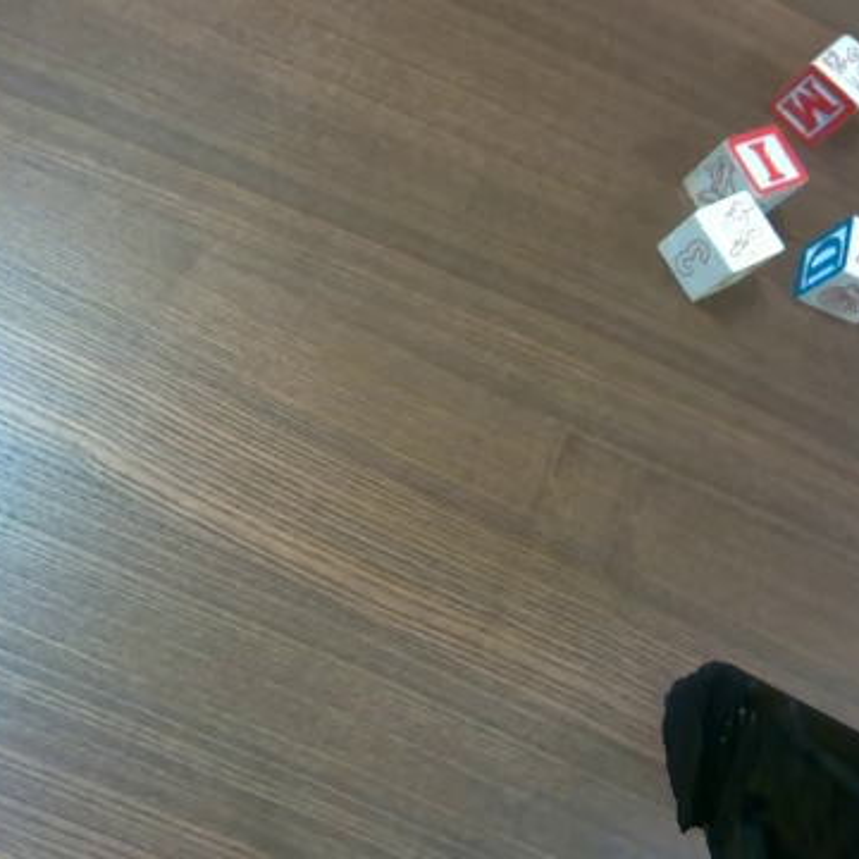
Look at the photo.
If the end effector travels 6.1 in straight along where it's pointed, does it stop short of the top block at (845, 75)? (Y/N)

Y

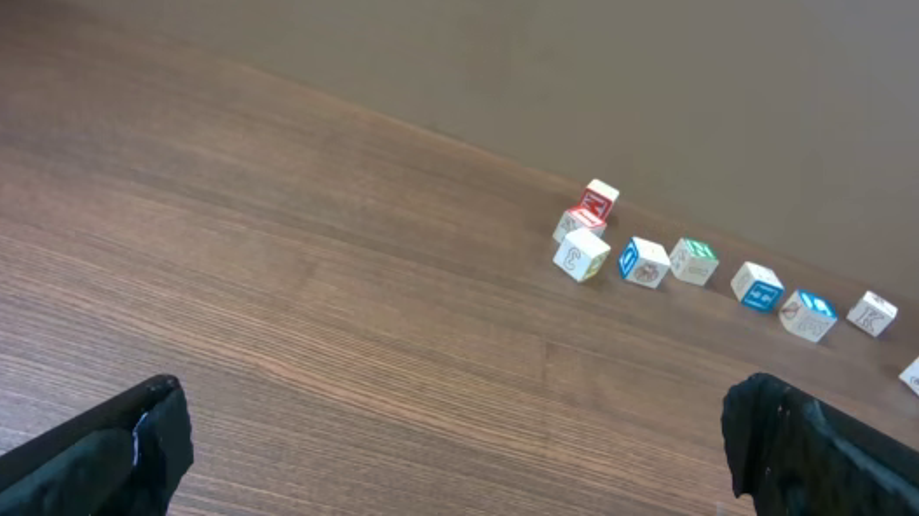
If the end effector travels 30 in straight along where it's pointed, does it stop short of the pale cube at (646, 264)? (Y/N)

N

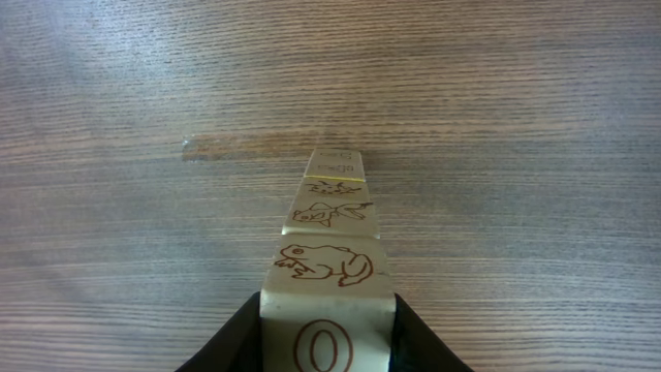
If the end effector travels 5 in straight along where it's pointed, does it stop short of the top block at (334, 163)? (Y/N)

N

